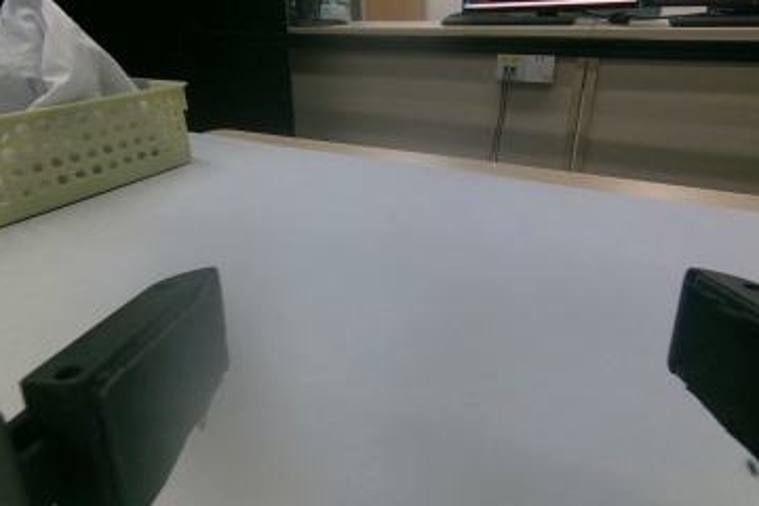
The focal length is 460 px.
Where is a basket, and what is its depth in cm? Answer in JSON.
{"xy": [43, 157], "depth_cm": 37.4}
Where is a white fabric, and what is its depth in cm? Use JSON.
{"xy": [49, 68], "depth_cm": 37.6}
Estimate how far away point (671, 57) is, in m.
1.269
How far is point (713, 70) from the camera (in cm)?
125.5
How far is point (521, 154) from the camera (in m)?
1.524
